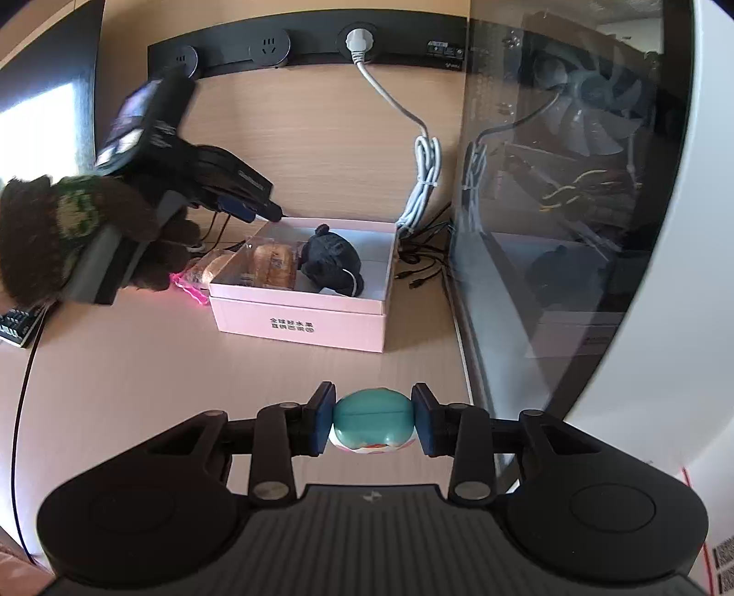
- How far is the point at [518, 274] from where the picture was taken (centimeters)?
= 23.2
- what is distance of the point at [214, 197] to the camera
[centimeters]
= 22.9
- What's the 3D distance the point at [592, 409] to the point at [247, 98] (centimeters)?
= 53.4
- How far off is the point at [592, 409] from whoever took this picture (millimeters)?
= 127
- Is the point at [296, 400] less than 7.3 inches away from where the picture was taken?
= no
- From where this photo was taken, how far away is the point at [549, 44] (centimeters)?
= 16.0
